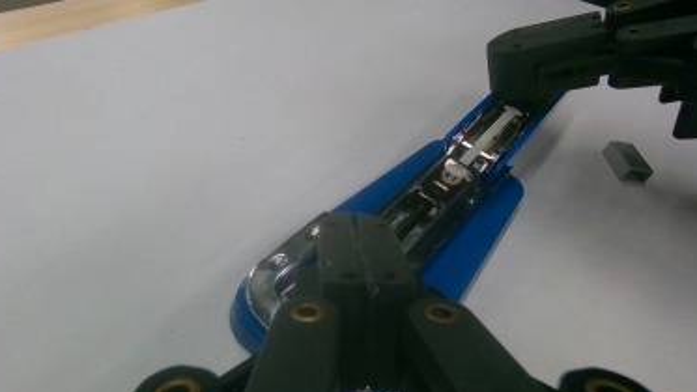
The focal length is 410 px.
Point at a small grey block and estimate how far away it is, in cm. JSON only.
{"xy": [630, 165], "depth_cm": 20.7}
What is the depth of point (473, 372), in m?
0.057
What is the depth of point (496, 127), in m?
0.168
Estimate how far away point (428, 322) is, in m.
0.069
